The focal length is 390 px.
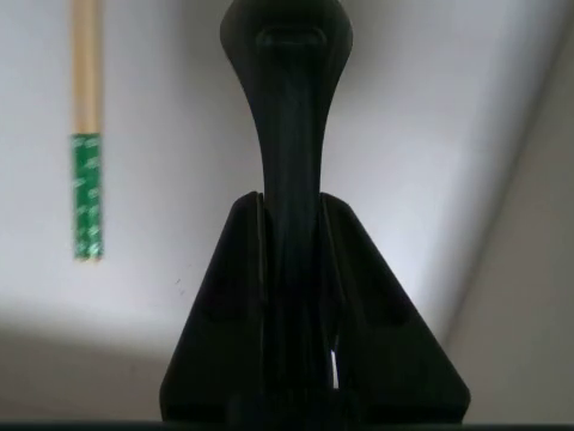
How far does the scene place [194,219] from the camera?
237mm

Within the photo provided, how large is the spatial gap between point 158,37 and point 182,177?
0.077m

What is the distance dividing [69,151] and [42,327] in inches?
4.85

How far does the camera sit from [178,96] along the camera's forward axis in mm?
214

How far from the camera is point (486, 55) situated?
0.698 feet

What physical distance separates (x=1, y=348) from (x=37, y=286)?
58 mm

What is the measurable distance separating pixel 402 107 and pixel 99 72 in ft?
0.551

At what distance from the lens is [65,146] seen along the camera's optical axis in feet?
0.715

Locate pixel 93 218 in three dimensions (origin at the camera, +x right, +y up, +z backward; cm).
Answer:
(-11.7, -0.2, -23.0)

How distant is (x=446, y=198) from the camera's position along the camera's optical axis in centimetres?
24.0

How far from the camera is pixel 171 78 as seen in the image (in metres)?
0.211

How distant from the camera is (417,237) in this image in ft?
0.810

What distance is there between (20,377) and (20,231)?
112mm

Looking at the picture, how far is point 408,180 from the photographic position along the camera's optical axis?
0.236m

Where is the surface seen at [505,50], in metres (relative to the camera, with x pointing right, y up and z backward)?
(0.113, 0.086, -0.210)

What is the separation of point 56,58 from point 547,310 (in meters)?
0.270

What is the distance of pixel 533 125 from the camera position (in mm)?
202

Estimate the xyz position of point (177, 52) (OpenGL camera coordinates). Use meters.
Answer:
(-0.059, 0.088, -0.207)
